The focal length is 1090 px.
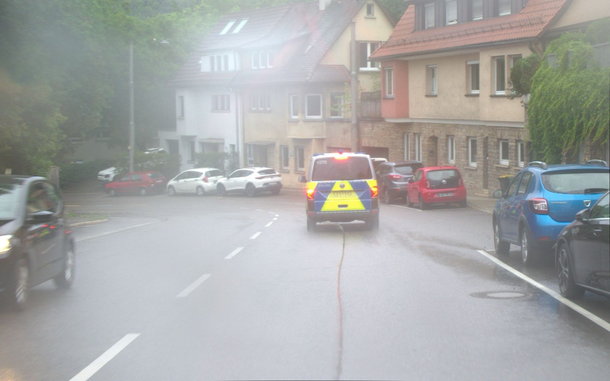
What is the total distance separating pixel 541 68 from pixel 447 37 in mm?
12668

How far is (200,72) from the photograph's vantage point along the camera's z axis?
7074 centimetres

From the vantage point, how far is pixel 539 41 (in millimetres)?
36438

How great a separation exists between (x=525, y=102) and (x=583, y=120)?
438 inches

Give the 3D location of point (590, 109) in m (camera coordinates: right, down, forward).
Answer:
(6.92, -1.86, 26.23)

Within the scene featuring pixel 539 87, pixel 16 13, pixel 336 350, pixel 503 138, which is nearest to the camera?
pixel 336 350

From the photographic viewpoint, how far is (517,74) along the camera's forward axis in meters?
38.8

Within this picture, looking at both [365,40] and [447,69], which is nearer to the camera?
[447,69]

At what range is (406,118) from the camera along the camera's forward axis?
50.3 m

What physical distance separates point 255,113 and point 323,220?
126 ft

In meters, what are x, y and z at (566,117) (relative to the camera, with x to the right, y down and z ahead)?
(7.04, -1.83, 29.05)

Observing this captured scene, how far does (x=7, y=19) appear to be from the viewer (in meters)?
19.4

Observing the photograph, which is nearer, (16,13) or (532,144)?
(16,13)

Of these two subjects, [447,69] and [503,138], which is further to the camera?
[447,69]

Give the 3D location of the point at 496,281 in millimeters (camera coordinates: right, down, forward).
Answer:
(2629, 1283, 14813)

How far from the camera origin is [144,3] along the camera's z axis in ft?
242

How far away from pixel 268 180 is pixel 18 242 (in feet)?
147

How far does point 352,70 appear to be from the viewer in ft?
193

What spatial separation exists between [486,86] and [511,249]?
86.6ft

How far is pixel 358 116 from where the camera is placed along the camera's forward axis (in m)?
57.5

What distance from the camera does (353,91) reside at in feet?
192

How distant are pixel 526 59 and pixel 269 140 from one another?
25.9 metres

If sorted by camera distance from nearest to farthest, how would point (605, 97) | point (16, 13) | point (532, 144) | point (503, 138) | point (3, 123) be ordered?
point (16, 13) → point (605, 97) → point (3, 123) → point (532, 144) → point (503, 138)
